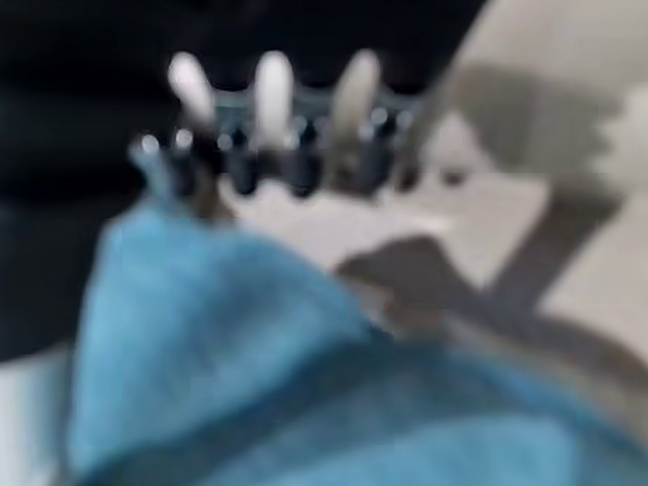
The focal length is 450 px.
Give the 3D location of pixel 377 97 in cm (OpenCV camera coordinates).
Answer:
(1.3, -3.5, 11.2)

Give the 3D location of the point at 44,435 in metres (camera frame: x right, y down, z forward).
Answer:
(-0.049, 0.034, 0.073)

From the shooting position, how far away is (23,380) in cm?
6.6

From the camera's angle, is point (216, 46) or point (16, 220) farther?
point (216, 46)

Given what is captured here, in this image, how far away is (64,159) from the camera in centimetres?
5.2

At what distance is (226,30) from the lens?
80 millimetres

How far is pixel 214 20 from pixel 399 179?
0.150 m

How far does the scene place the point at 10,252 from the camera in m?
0.055

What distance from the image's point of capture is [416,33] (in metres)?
0.088

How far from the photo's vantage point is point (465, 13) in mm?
86

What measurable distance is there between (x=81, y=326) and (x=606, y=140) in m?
0.190

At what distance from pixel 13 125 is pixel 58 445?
6.0 cm

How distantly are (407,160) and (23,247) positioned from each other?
149 millimetres

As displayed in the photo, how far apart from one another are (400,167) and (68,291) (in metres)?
0.142

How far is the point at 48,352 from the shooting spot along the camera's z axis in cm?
6.8

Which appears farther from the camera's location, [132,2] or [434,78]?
[434,78]

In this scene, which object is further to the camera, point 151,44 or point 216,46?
point 216,46

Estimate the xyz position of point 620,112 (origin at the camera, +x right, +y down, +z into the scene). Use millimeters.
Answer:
(104, -46, 171)

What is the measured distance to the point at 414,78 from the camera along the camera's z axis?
0.335 ft

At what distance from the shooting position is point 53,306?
6.5 centimetres
